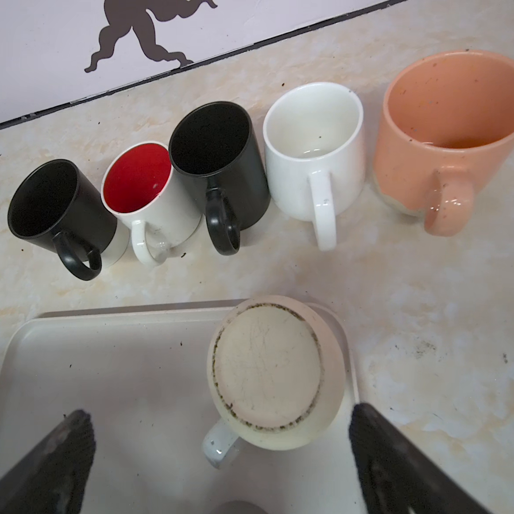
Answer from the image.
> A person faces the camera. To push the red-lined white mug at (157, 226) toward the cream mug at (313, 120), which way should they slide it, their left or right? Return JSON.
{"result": "left"}
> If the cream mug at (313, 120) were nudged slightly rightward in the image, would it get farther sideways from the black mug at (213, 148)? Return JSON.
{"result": "yes"}
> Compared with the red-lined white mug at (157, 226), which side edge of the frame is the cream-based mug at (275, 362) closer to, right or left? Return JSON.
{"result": "right"}
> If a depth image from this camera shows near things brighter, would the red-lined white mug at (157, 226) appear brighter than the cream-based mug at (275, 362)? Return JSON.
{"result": "no"}
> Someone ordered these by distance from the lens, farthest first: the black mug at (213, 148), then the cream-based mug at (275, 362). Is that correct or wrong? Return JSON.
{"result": "correct"}
